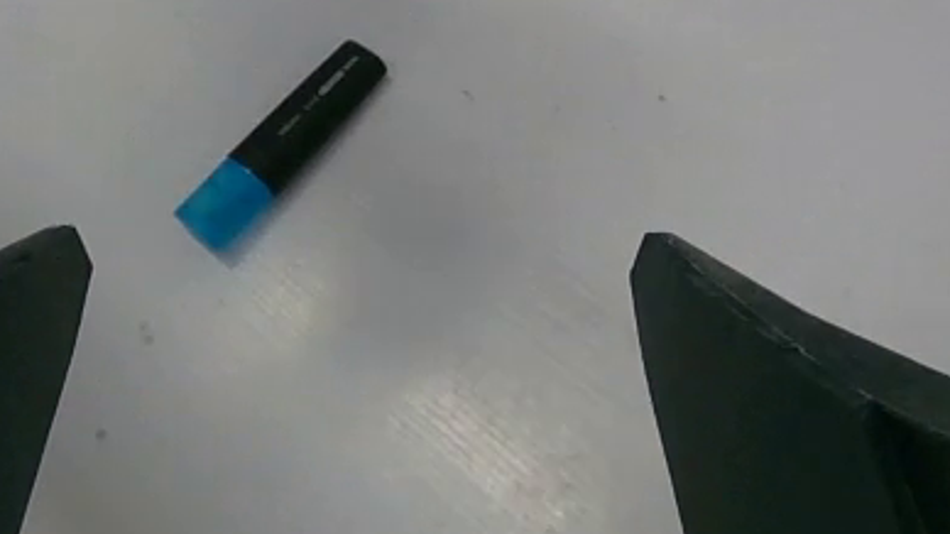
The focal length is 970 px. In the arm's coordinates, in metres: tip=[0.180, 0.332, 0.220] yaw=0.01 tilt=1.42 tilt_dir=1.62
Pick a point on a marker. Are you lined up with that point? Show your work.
Marker: at (280, 150)
Spot straight below the gripper: (512, 500)
Gap right in the picture ≈ -0.084 m
Gap up in the picture ≈ 0.133 m
Picture right, in the arm's axes = (cos(yaw), sin(yaw)) = (cos(0.01), sin(0.01)) = (1.000, 0.010)
Picture up, in the arm's axes = (-sin(yaw), cos(yaw)) = (-0.010, 1.000)
Move = gap right × picture right + gap up × picture up = -0.084 × (1.000, 0.010) + 0.133 × (-0.010, 1.000) = (-0.085, 0.132) m
New position = tip + move = (0.180, 0.332) + (-0.085, 0.132) = (0.095, 0.464) m
Length of the move = √((-0.085)² + 0.132²) = 0.157 m
Lined up (within 0.02 m)? 0.157 ≥ 0.02, so no
